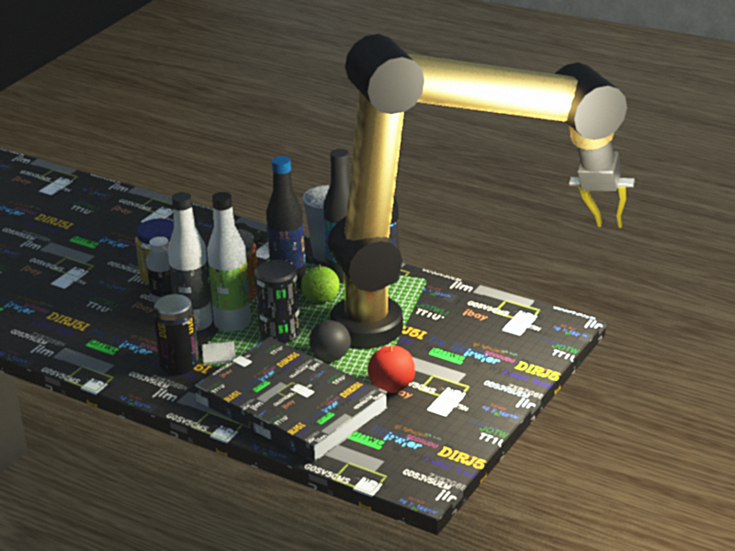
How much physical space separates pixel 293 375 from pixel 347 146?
2.585m

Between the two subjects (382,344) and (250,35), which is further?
(250,35)

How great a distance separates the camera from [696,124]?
4.889 metres

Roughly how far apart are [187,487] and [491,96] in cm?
148.1

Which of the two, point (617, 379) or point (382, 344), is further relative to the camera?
point (617, 379)

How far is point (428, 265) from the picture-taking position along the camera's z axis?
13.729 ft

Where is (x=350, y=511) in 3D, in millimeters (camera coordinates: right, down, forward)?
(-37, 512, 3314)

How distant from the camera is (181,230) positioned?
7.809 feet

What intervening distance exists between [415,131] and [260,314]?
2568 millimetres

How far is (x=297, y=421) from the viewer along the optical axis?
7.208 ft

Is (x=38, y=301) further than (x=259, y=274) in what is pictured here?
Yes

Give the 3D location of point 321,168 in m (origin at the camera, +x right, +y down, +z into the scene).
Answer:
(-0.143, -0.330, 4.696)

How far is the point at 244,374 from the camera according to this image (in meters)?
2.303

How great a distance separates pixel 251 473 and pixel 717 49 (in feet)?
9.086

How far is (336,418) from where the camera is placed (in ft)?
7.225

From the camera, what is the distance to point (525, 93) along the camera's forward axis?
2266 mm

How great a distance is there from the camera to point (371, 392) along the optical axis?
88.73 inches
